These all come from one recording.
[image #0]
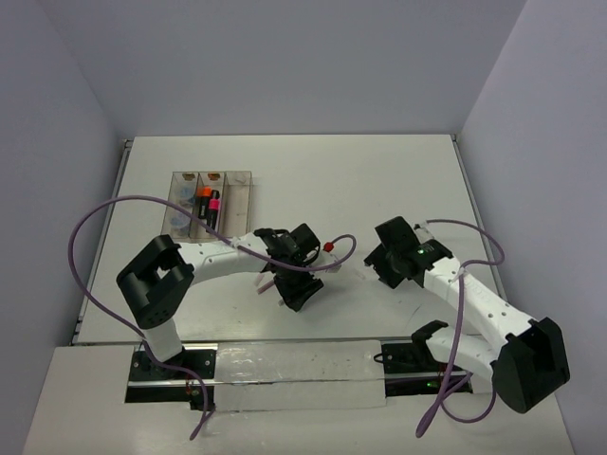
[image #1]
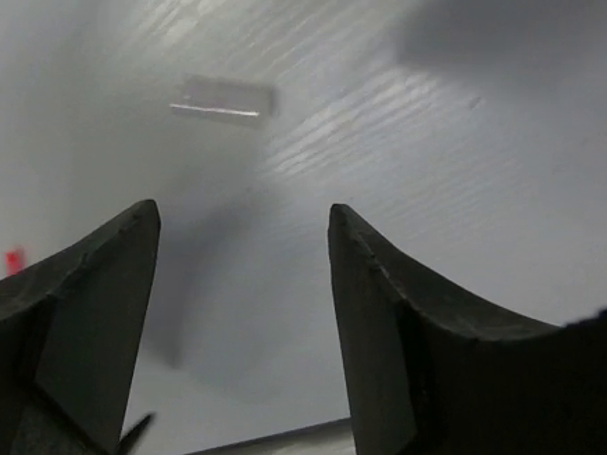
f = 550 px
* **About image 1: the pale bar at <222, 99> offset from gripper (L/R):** Left by 1 centimeter
